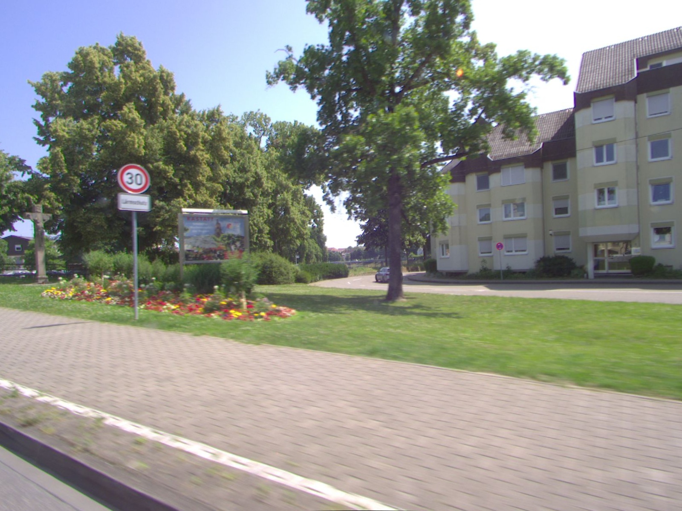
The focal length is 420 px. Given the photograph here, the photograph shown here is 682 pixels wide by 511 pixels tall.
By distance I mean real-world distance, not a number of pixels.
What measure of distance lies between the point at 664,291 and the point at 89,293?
82.1 feet

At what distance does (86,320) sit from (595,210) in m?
28.8

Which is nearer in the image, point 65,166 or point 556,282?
point 65,166

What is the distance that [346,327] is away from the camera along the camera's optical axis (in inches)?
333

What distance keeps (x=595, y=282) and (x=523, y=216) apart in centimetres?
858

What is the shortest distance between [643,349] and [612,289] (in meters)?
18.0

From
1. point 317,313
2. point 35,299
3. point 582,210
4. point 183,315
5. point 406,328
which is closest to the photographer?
point 406,328

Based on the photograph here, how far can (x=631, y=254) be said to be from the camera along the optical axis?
104 ft

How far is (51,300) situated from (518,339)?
13.2m

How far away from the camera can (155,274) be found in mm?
17269

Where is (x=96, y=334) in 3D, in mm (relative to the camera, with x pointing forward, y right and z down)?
(7712, -4370, 1358)

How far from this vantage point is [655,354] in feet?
20.1

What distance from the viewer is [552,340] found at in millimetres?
7411

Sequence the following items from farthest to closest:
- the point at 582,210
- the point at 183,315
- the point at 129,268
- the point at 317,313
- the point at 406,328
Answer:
the point at 582,210 > the point at 129,268 > the point at 317,313 > the point at 183,315 > the point at 406,328

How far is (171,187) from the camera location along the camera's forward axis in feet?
90.5

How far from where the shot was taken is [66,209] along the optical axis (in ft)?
83.7

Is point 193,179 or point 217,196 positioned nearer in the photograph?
point 193,179

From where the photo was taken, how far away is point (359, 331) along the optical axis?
26.2 feet

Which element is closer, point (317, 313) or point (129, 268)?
point (317, 313)

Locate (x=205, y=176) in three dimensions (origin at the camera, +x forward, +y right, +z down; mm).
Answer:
(28776, -9058, -5118)

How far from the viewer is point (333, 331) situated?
791 cm

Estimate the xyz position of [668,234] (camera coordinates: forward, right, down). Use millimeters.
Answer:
(25852, 21060, -1288)

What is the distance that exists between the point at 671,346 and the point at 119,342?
9288mm
